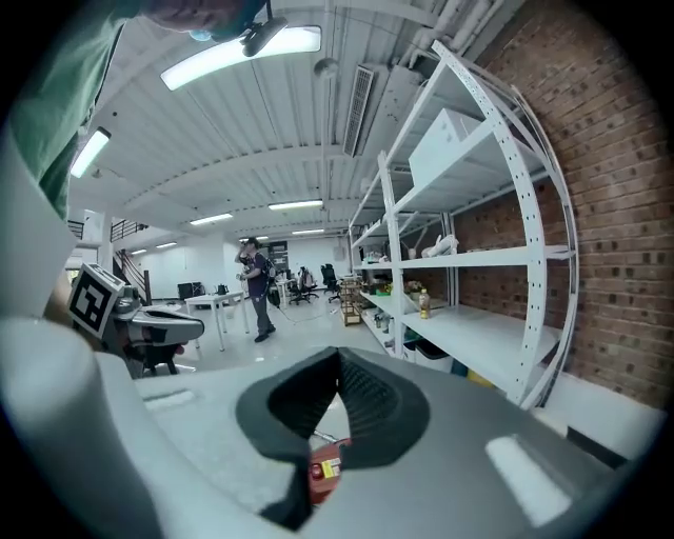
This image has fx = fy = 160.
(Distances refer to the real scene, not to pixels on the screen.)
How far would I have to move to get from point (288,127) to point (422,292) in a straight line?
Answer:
Around 2.454 m
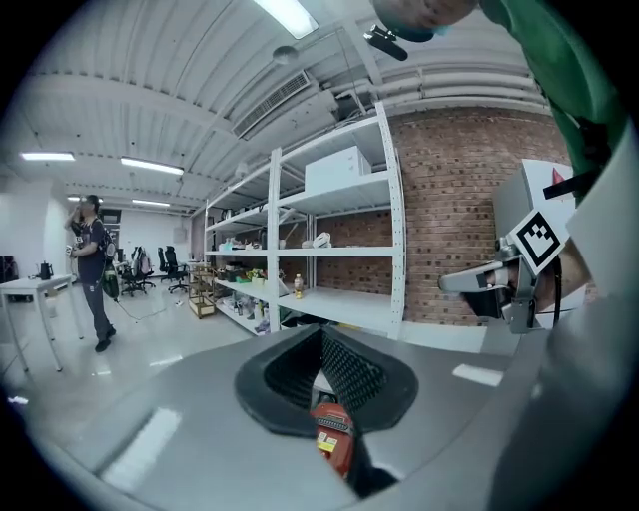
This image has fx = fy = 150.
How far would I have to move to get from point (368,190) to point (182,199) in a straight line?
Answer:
Around 5.880 m
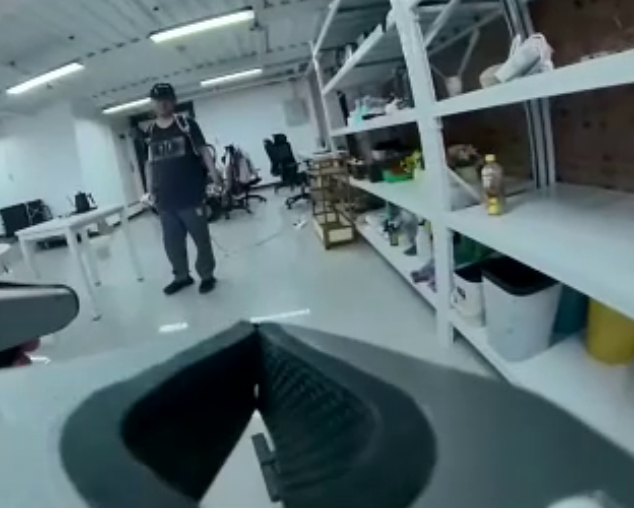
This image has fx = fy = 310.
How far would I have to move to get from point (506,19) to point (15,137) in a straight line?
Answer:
Around 7.188 m
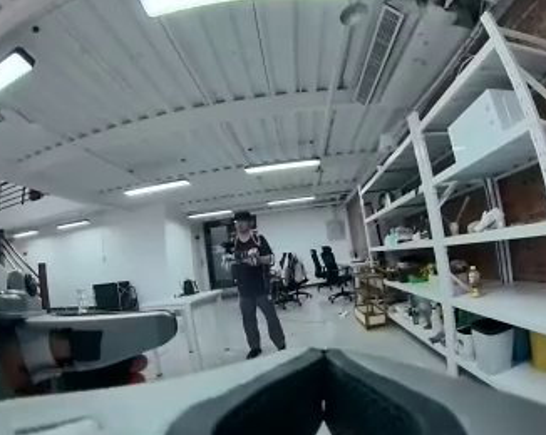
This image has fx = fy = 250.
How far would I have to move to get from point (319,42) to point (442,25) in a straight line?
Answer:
Around 1.076 m
